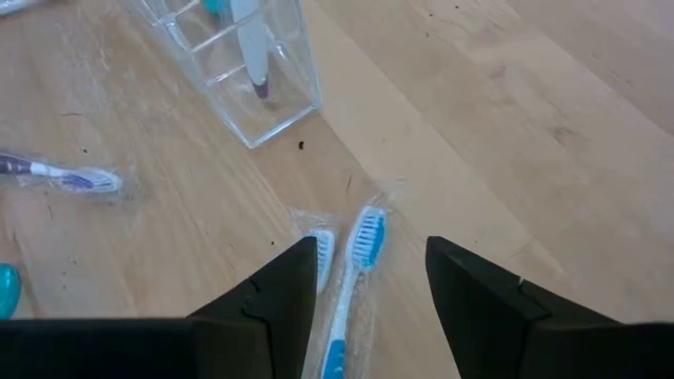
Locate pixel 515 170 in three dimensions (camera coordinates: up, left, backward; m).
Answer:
(0.011, -0.095, -0.182)

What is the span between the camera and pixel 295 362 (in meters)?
0.077

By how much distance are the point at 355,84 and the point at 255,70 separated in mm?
60

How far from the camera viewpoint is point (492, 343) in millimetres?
69

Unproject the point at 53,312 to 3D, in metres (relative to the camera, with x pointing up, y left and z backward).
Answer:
(-0.066, 0.155, -0.182)

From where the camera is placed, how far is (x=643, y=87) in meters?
0.189

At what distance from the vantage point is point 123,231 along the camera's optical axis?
0.193 metres

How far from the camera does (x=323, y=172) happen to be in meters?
0.192

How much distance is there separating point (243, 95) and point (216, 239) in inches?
3.62

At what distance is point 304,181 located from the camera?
0.192 metres

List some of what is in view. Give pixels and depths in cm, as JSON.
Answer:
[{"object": "cup", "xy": [253, 74], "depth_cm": 19.3}]

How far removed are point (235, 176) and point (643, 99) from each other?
0.234 meters

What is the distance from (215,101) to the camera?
215mm

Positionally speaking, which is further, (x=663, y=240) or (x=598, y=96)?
(x=598, y=96)

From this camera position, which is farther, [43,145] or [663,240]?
[43,145]

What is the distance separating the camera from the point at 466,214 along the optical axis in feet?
0.581

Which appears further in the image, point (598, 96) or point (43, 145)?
point (43, 145)

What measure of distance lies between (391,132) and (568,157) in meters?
0.096
